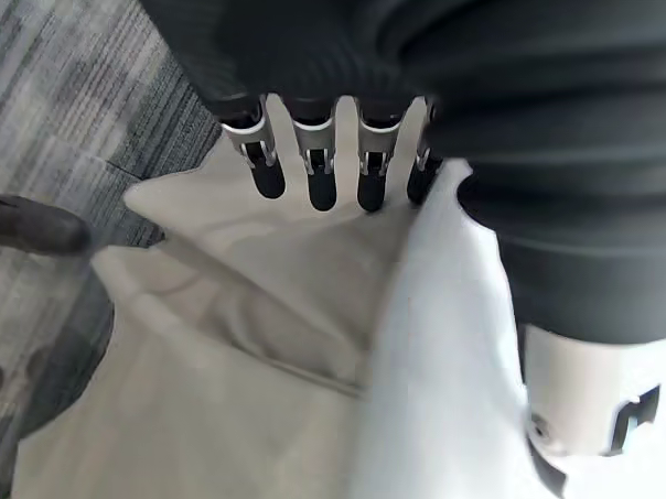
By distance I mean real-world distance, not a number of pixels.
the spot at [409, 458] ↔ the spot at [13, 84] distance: 0.654 m
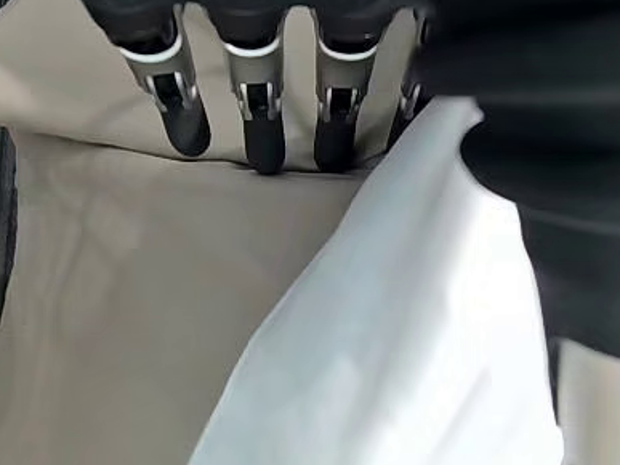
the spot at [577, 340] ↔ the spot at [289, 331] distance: 0.082 m
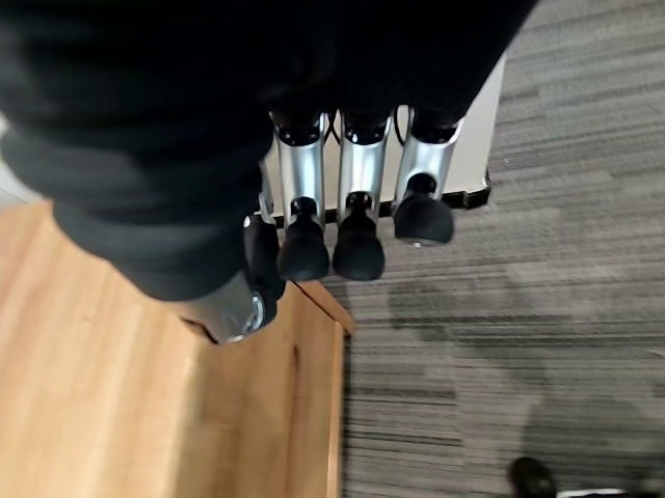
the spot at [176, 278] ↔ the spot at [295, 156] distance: 0.056 m
